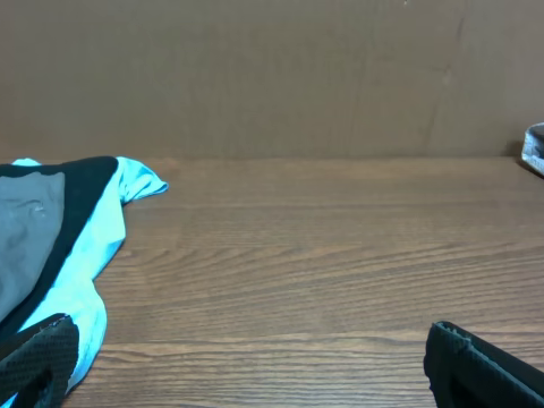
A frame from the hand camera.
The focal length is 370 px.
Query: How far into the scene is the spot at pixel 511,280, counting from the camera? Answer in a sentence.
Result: The spot at pixel 511,280 appears at a camera distance of 38.5 centimeters.
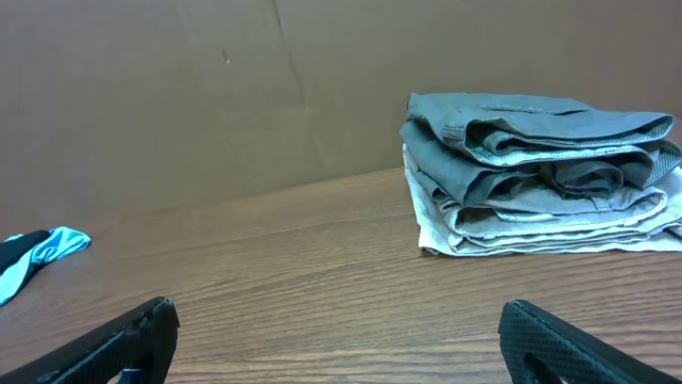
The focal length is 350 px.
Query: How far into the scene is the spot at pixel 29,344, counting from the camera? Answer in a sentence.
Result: The spot at pixel 29,344 appears at a camera distance of 41.3 centimeters.
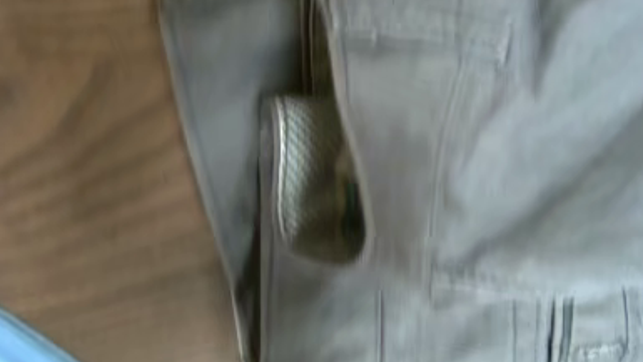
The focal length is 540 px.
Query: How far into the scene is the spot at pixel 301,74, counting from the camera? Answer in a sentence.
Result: The spot at pixel 301,74 appears at a camera distance of 17.3 centimeters.
